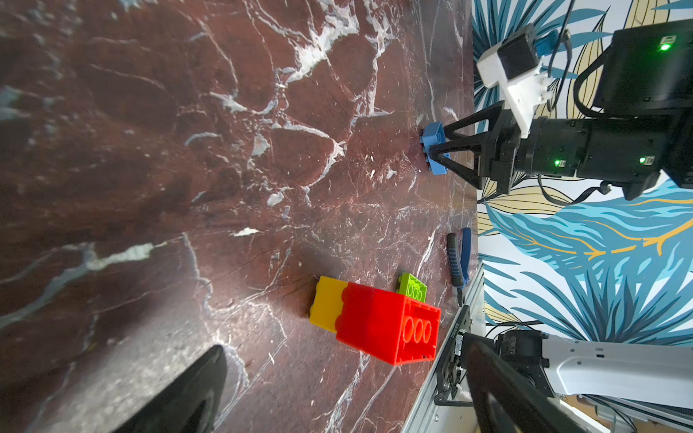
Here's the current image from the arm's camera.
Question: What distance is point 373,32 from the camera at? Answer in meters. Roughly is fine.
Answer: 0.25 m from the camera.

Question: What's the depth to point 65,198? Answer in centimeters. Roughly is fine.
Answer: 9 cm.

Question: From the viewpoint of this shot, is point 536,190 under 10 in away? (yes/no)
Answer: No

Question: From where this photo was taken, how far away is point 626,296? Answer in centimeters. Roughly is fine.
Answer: Roughly 55 cm from the viewpoint.

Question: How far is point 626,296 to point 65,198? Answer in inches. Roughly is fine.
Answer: ~35 in

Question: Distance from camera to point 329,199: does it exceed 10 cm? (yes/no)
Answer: Yes

